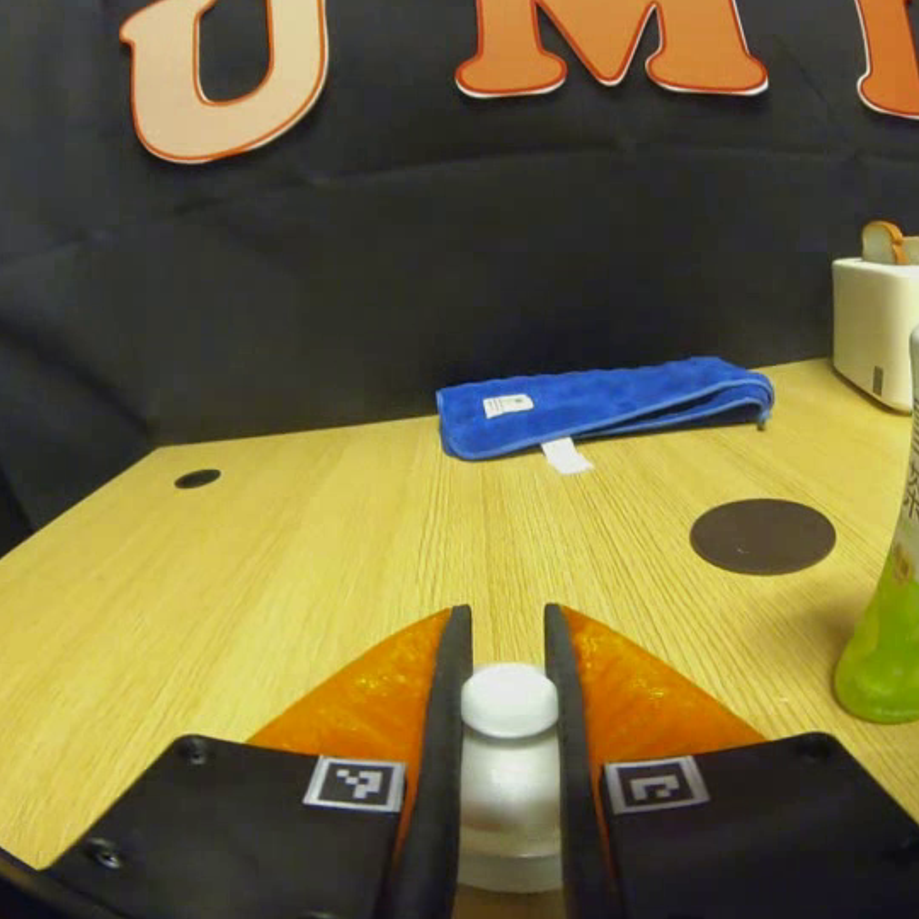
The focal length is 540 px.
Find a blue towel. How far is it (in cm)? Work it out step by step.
Position in the image: (504, 414)
Endpoints: (442, 425), (767, 382)
Size in the image = √((767 - 442)² + (425 - 382)²) = 328 px
Physical size ≈ 36.0 cm
Distance = focal length · physical size / size in the image = 540 · 36.0 / 328 = 59.3 cm
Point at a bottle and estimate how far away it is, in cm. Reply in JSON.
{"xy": [511, 700], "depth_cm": 10.1}
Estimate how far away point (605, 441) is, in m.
0.547
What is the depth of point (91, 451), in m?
0.611
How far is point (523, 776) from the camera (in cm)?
8.1
